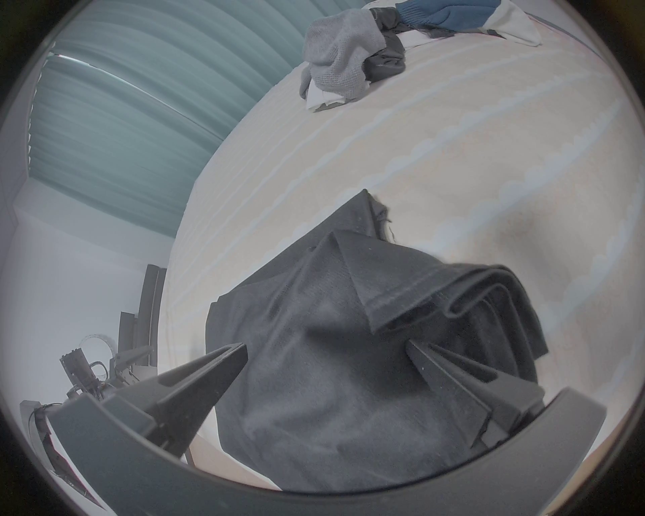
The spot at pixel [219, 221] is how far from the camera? 36.4 centimeters.
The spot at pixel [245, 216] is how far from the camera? 27.9 centimeters.
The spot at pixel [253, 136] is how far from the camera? 44.6 centimeters.
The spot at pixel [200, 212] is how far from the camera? 55.0 centimeters.
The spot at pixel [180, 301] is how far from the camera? 43.1 centimeters.
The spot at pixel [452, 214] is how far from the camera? 10.0 centimeters.
